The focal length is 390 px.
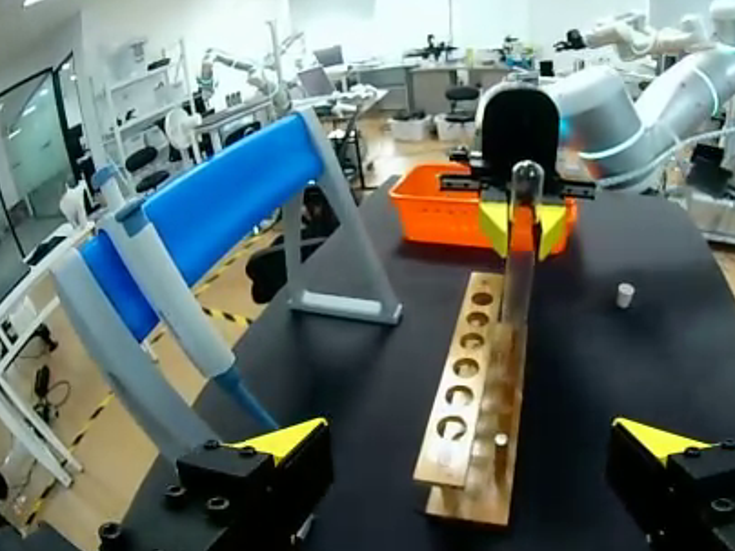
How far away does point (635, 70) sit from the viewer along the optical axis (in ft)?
11.561

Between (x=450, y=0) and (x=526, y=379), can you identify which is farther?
(x=450, y=0)

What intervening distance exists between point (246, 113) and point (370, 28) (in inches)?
123.21

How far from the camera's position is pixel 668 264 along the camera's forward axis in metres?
0.475

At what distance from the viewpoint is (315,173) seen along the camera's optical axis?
0.385m

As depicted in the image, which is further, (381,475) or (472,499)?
(381,475)

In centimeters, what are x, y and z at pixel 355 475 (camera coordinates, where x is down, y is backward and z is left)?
(18.5, -32.9, 2.0)

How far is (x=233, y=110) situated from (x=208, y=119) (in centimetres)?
32.1

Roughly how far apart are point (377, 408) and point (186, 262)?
0.243 meters

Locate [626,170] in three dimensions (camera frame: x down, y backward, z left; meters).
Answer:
(-0.141, -0.399, -0.322)

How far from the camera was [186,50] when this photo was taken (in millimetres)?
4111

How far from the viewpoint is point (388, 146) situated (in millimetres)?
3791

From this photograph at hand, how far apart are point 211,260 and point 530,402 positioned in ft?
1.056

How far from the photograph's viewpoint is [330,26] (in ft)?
16.895

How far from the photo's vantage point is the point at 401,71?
4.912m

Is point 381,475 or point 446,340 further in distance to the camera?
point 446,340

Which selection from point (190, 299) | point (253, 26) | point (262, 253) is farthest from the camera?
point (253, 26)

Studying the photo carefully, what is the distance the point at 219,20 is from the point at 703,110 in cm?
595.0

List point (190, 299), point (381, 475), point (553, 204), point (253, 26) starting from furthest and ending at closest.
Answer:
point (253, 26) > point (381, 475) > point (553, 204) > point (190, 299)

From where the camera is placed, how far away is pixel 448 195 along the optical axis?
27.81 inches

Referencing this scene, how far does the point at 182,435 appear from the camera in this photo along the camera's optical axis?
21.9 centimetres

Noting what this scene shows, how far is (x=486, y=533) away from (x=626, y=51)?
75.05 inches

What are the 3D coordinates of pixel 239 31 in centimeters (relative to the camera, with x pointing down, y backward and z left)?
(-357.3, -478.0, 218.1)
